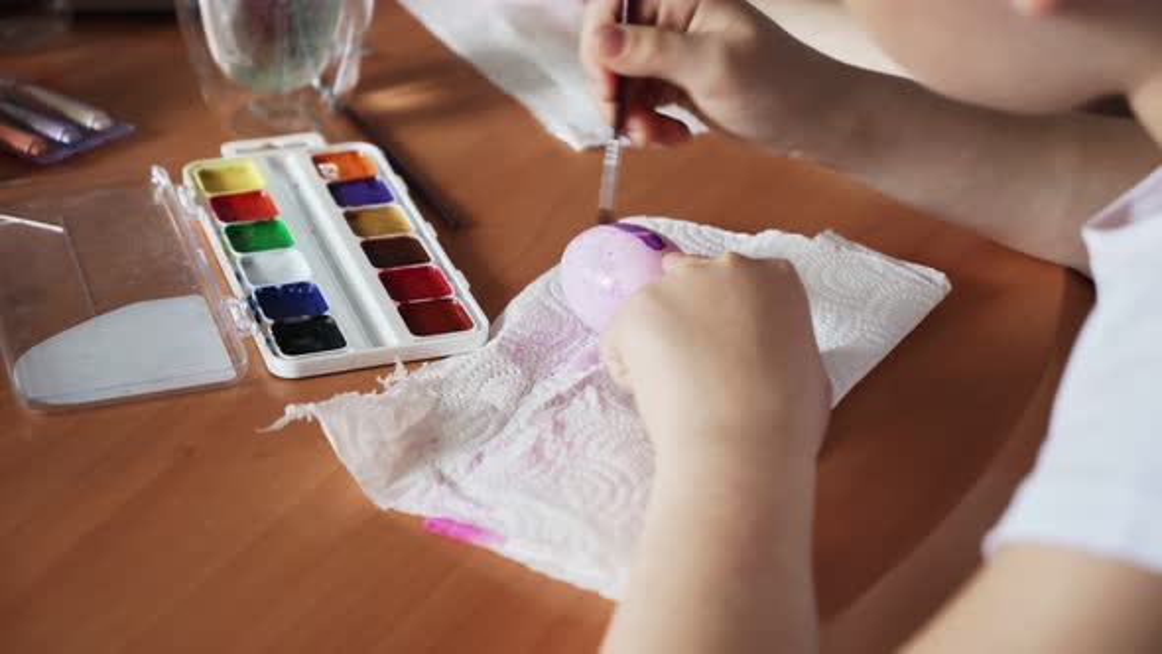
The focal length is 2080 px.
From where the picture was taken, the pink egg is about 0.81m away.
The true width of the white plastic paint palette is 0.09m.
